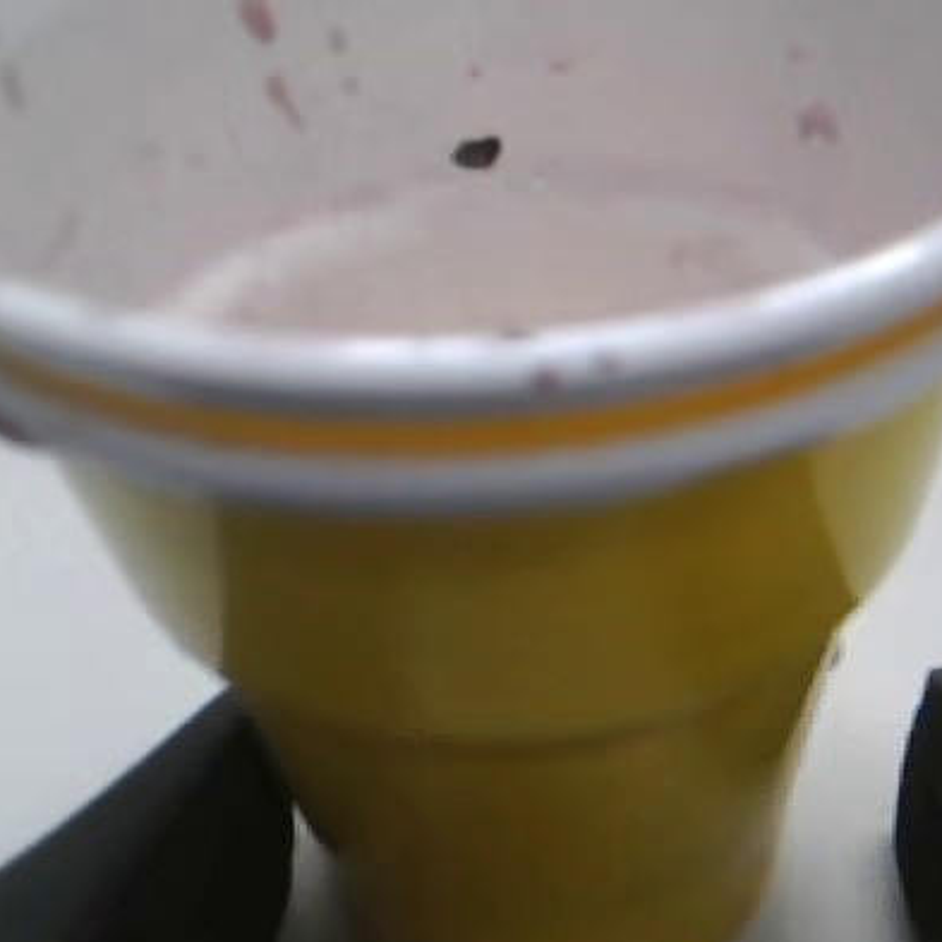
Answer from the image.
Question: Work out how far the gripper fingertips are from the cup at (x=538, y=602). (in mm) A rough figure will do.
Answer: 58

